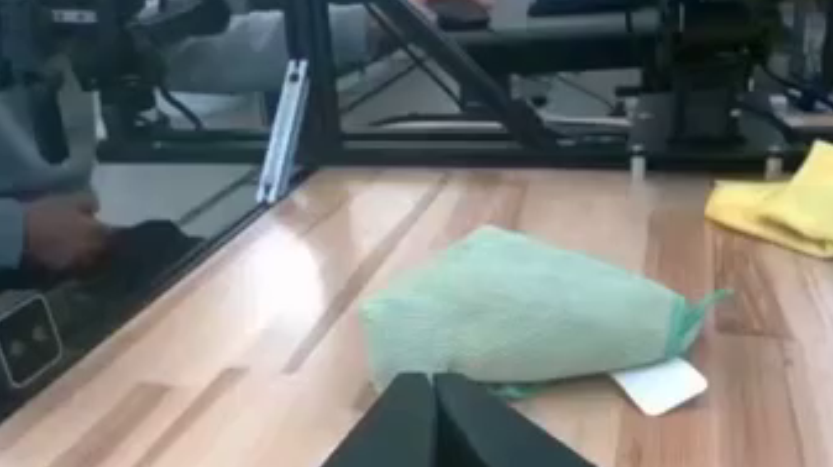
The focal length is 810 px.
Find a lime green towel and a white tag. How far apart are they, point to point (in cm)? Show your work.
Lime green towel: pixel (522, 312), depth ≈ 40.8 cm
White tag: pixel (663, 384), depth ≈ 40.2 cm
Difference across the image ≈ 7.8 cm
Depth difference = 40.8 - 40.2 = 0.6 cm
Straight-line distance = √(difference across the image² + depth difference²) = √(7.8² + 0.6²) = 7.8 cm
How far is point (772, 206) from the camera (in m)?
0.569
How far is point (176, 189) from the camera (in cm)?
80.3
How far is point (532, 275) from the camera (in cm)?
42.5
